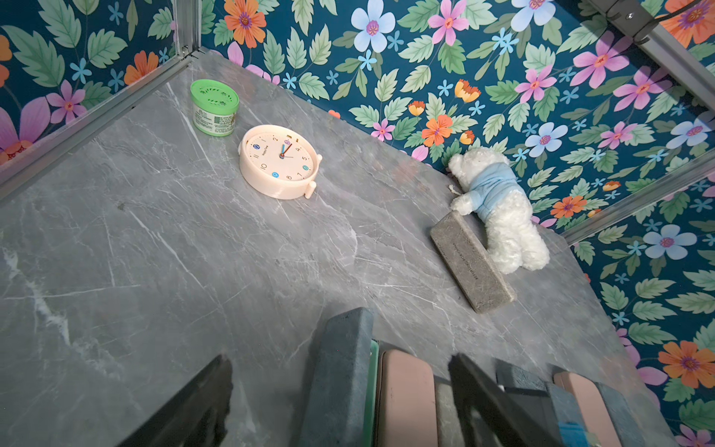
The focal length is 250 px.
Which horizontal and vertical shift centers the end effector on the green-lidded jar?
Answer: Left 20.3 cm; up 7.8 cm.
distance from fingertips to the cream alarm clock?
Answer: Roughly 35.5 cm.
How far forward, along the gripper's axis, is the green-lidded jar from the tips of the jaws?
Answer: Roughly 36.6 cm.
